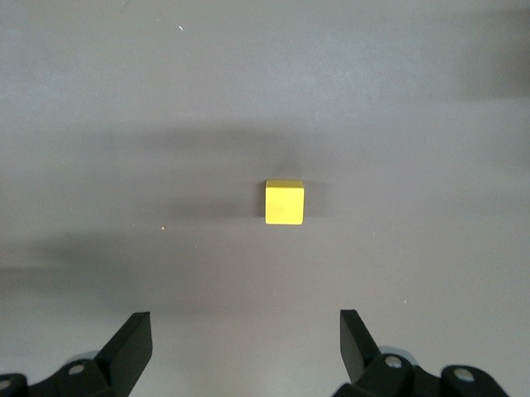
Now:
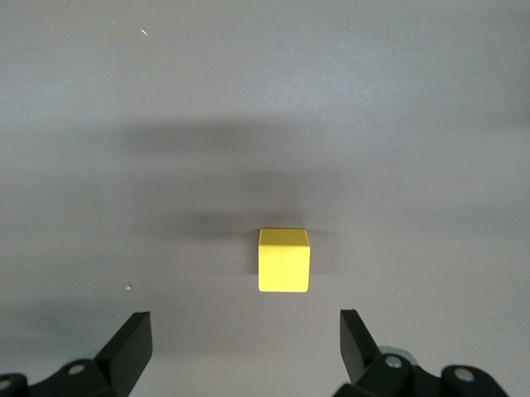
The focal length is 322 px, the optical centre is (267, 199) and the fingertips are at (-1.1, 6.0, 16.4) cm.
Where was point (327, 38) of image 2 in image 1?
[318, 33]
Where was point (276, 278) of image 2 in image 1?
[278, 213]
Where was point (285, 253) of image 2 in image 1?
[285, 194]
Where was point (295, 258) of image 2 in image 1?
[293, 197]
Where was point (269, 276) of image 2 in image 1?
[273, 212]
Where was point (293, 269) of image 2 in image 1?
[291, 205]
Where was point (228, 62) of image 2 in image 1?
[244, 51]
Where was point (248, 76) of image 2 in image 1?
[258, 61]
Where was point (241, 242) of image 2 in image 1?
[250, 191]
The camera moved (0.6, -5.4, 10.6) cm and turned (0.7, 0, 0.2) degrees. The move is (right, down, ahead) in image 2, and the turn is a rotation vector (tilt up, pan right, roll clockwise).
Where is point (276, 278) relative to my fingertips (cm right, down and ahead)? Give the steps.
Same point in image 1: (278, 213)
Lens distortion: small
Corrected for the turn = (278, 213) rotated by (-0.7, 0, -0.2) degrees = (278, 217)
Disparity in y = 217 − 278 = -61 px
Pixels from centre = 217 − 199 = 18 px
Depth = (focal length × move down − pixels from centre × move ahead) ÷ disparity = (322 × (-5.4) − 18 × 10.6) ÷ (-61) = (-1738.8 − 190.8) ÷ (-61) = -1929.6 ÷ (-61) = 31.6 cm
Right of the camera = (x − centre x) × depth ÷ focal length = (276 − 267) × 31.6 ÷ 322 = 0.9 cm
Down from the camera = (y − centre y) × depth ÷ focal length = (278 − 199) × 31.6 ÷ 322 = 7.8 cm
Offset = (right, down, depth) − fingertips = (0.9, 7.8, 31.6) − (-1.1, 6.0, 16.4) = (2.0, 1.8, 15.2) cm
If I closed now, would that point be between the fingertips? no
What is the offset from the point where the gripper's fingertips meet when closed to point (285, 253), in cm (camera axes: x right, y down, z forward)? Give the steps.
Same point in image 1: (285, 194)
Lens distortion: small
Corrected for the turn = (285, 194) rotated by (-0.7, 0, -0.2) degrees = (285, 198)
Disparity in y = 198 − 253 = -55 px
Pixels from centre = 198 − 199 = -1 px
Depth = (focal length × move down − pixels from centre × move ahead) ÷ disparity = (322 × (-5.4) − (-1) × 10.6) ÷ (-55) = (-1738.8 − (-10.6)) ÷ (-55) = -1728.2 ÷ (-55) = 31.4 cm
Right of the camera = (x − centre x) × depth ÷ focal length = (285 − 267) × 31.4 ÷ 322 = 1.8 cm
Down from the camera = (y − centre y) × depth ÷ focal length = (253 − 199) × 31.4 ÷ 322 = 5.3 cm
Offset = (right, down, depth) − fingertips = (1.8, 5.3, 31.4) − (-1.1, 6.0, 16.4) = (2.9, -0.7, 15.0) cm
If I closed now, would that point be between the fingertips? no
